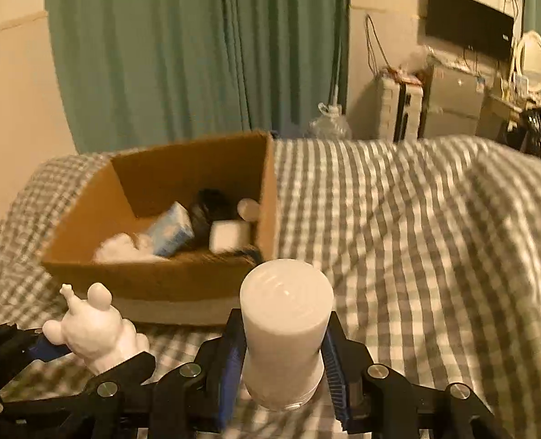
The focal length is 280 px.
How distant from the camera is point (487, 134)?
156.7cm

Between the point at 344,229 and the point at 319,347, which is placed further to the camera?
the point at 344,229

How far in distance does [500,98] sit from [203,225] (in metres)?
2.256

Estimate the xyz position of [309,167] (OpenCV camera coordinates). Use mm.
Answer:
(60, -83, 435)

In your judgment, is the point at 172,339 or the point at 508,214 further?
the point at 172,339

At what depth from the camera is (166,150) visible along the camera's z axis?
1.097 ft

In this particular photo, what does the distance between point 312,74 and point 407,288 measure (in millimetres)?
2208

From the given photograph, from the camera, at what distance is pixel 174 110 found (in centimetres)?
146.3

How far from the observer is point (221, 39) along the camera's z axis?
1.860 m

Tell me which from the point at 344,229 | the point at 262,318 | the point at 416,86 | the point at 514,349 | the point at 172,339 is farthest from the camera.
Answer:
the point at 416,86

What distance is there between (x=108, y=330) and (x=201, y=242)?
19.0 centimetres

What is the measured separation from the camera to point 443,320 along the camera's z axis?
17.3 centimetres

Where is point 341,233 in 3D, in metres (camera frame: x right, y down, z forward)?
(0.085, 0.017, 0.329)

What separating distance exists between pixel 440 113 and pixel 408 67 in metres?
0.473

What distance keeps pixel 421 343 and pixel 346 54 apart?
2.205 m

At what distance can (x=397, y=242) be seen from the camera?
0.262 metres

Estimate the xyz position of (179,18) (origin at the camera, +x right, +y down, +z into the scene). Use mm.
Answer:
(-543, -1196, 1269)

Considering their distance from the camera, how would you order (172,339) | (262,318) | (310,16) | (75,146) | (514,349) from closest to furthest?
1. (262,318)
2. (514,349)
3. (172,339)
4. (75,146)
5. (310,16)

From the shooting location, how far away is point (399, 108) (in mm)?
1562

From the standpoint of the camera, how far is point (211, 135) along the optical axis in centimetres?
193.8

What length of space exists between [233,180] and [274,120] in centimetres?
212.0

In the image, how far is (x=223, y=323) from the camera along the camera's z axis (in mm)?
245
